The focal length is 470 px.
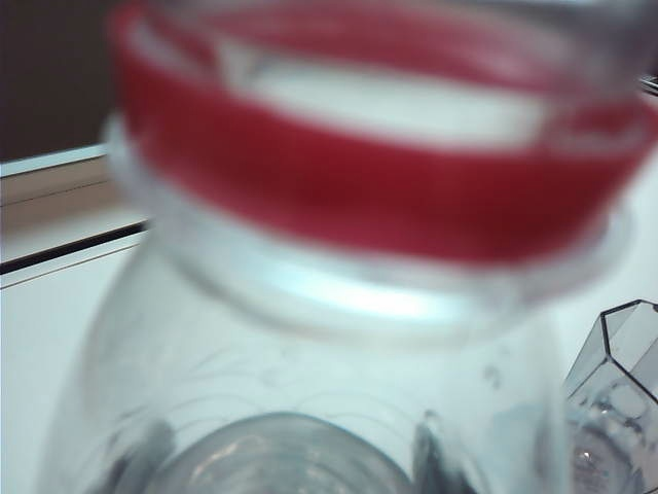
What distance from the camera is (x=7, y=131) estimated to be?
1.342ft

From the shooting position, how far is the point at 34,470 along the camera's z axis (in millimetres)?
245

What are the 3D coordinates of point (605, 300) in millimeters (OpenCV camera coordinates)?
(238, 46, 417)

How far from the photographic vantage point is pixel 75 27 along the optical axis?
391 millimetres

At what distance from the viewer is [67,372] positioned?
294 millimetres

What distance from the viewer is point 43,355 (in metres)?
0.301

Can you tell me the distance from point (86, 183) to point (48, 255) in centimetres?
11.1

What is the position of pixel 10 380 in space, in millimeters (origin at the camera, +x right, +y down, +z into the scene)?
(-199, 80, 284)

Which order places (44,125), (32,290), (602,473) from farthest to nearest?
(44,125) > (32,290) > (602,473)

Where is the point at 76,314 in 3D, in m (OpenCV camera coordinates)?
(-0.184, 0.047, 0.331)

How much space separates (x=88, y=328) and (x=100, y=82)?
0.241 meters

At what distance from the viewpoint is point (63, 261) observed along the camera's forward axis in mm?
370

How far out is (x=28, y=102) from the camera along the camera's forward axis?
40.4cm

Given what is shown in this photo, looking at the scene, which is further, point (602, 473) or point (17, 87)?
point (17, 87)

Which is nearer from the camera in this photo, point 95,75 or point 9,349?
point 9,349

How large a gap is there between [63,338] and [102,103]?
242 mm

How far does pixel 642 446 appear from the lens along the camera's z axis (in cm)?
28.8

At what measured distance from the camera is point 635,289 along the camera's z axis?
434 mm

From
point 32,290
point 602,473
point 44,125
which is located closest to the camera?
point 602,473

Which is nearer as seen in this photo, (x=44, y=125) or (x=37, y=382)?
(x=37, y=382)

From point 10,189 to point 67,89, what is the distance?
109mm

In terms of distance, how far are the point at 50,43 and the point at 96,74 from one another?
0.045 meters

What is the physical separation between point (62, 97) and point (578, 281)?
49.8 cm
